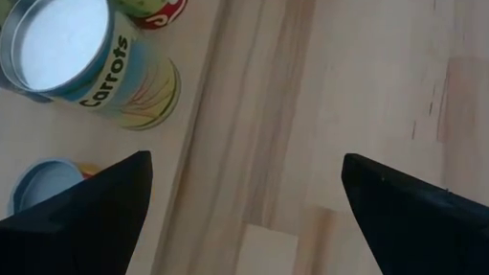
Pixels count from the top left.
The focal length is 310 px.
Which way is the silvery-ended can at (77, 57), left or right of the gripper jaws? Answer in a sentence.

Relative to the gripper, the silvery-ended can at (77, 57) is on the left.

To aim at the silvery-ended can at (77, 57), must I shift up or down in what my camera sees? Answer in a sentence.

In the camera picture, the jaws need to travel toward the silvery-ended can at (77, 57) by going up.

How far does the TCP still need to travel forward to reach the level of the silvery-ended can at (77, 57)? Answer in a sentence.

Counting only the direction the gripper points, the silvery-ended can at (77, 57) is ahead of the jaw tips by 5.7 cm.

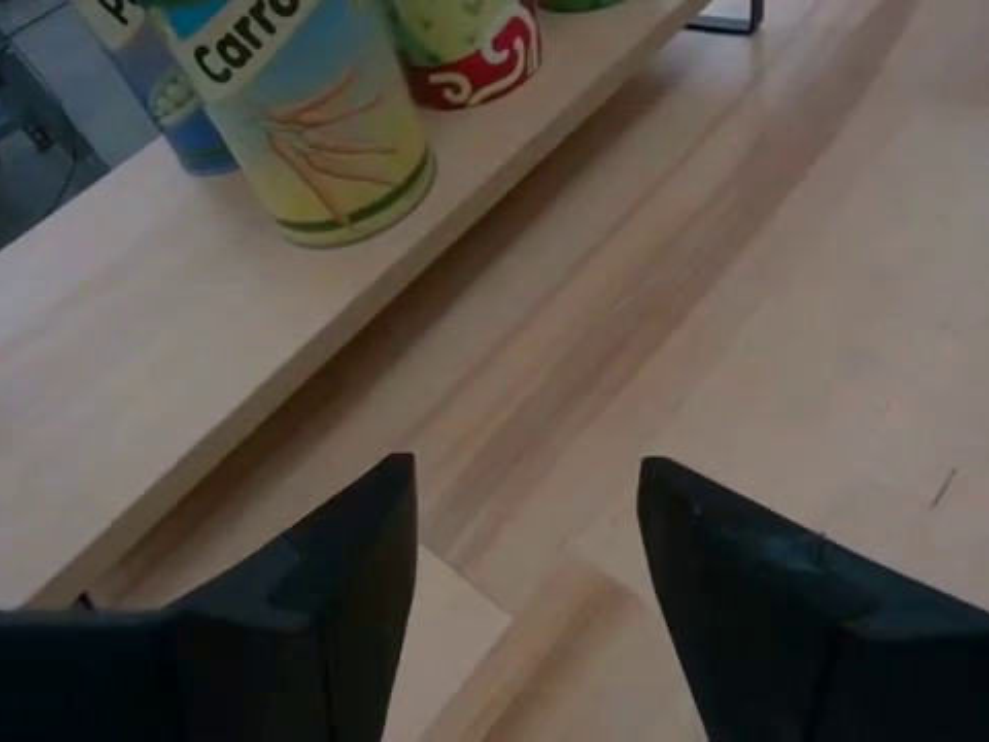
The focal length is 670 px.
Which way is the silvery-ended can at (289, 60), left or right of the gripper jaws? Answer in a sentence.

Relative to the gripper, the silvery-ended can at (289, 60) is on the left.

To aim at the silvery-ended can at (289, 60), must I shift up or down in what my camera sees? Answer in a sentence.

In the camera picture, the jaws need to travel toward the silvery-ended can at (289, 60) by going up.

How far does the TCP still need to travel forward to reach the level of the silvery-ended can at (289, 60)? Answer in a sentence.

Counting only the direction the gripper points, the silvery-ended can at (289, 60) is ahead of the jaw tips by 11.1 cm.

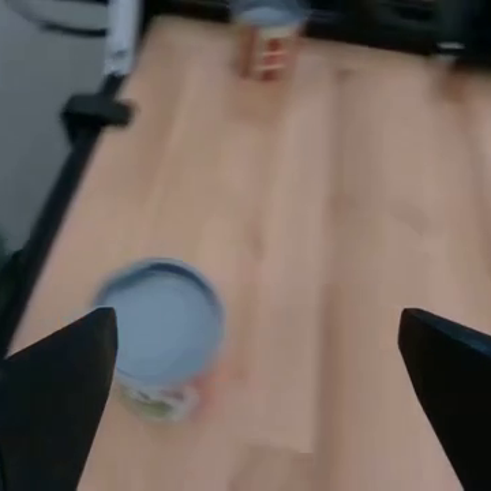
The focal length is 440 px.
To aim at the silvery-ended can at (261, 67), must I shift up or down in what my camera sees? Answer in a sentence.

In the camera picture, the jaws need to travel toward the silvery-ended can at (261, 67) by going up.

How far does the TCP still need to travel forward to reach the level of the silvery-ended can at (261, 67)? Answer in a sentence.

Counting only the direction the gripper points, the silvery-ended can at (261, 67) is ahead of the jaw tips by 35.6 cm.

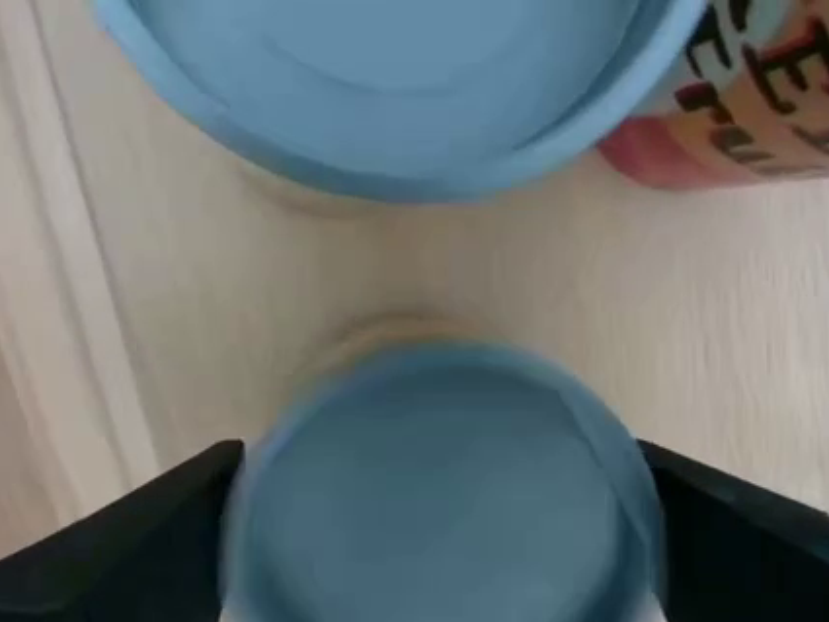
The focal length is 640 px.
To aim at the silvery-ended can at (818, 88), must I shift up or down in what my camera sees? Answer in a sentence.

In the camera picture, the jaws need to travel toward the silvery-ended can at (818, 88) by going up.

